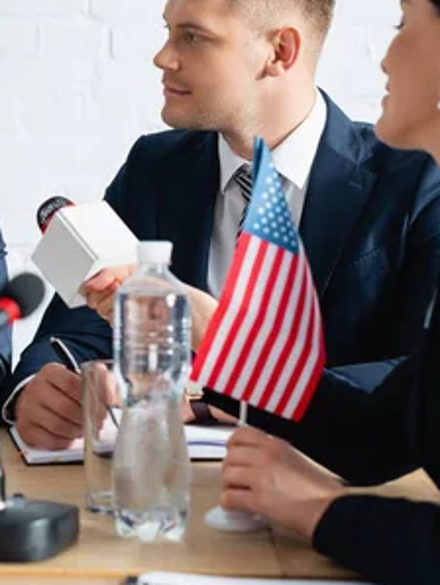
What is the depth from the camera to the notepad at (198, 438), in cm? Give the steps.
Edges: (13, 443), (228, 437)
Actual span parallel to the image plane ≈ 27.7 cm
Apparent span = sqrt((228 - 13)^2 + (443 - 437)^2) = 215 px
Focal length ≈ 1460 px
Distance from the camera = focal length * actual span / apparent span = 1460 * 27.7 / 215 = 188.1 cm
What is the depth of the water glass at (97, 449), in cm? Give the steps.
Edges: (99, 362), (101, 516)
Actual span parallel to the image plane ≈ 16.5 cm
Apparent span = sqrt((101 - 99)^2 + (516 - 362)^2) = 154 px
Distance from the camera = focal length * actual span / apparent span = 1460 * 16.5 / 154 = 156.4 cm
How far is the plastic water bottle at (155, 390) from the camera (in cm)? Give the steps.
Edges: (152, 241), (150, 541)
Actual span parallel to the image plane ≈ 31.2 cm
Apparent span = sqrt((152 - 150)^2 + (541 - 241)^2) = 300 px
Distance from the camera = focal length * actual span / apparent span = 1460 * 31.2 / 300 = 151.8 cm
